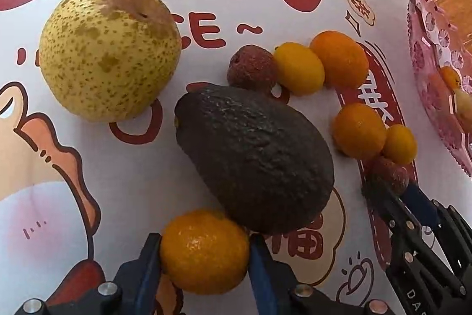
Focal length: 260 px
To reach the horizontal middle of the picture, the speckled brown pear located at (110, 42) must slide right.
Which way the speckled brown pear moves to reach the avocado, left or right in the image: right.
The speckled brown pear is the target; the vertical direction the avocado needs to travel in the image is up.
